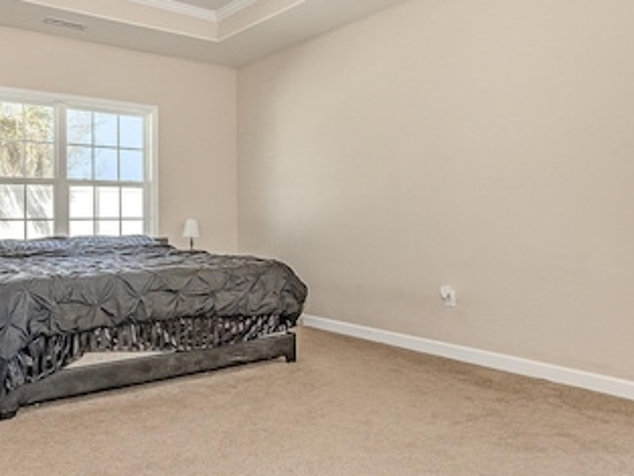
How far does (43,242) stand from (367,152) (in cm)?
275

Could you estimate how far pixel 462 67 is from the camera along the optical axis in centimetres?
428

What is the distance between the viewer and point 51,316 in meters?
3.00

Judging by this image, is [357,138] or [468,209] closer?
[468,209]

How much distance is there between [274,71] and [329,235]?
1.79m

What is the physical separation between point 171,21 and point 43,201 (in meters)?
1.97

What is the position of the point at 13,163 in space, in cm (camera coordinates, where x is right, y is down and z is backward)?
(-263, -65, -495)

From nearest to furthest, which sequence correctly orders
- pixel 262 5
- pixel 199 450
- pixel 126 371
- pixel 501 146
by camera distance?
pixel 199 450
pixel 126 371
pixel 501 146
pixel 262 5

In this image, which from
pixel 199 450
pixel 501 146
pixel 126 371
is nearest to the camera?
pixel 199 450

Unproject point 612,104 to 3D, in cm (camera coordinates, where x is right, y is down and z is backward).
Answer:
(166, -76, -354)

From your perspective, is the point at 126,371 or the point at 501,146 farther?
the point at 501,146

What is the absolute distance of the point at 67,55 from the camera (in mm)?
5198

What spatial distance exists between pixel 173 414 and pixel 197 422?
0.18 m

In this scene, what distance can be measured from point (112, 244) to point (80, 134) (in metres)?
1.16

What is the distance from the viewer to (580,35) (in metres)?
3.66

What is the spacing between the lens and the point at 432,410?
127 inches

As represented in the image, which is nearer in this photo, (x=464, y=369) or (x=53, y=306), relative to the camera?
(x=53, y=306)

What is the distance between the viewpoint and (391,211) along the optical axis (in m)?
4.82

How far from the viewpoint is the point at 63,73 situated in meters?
5.17

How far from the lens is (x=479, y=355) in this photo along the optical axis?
4232 millimetres

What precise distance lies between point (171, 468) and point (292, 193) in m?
3.63

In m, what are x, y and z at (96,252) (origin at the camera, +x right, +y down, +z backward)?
(-1.79, 0.11, -4.70)

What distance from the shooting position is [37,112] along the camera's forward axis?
200 inches
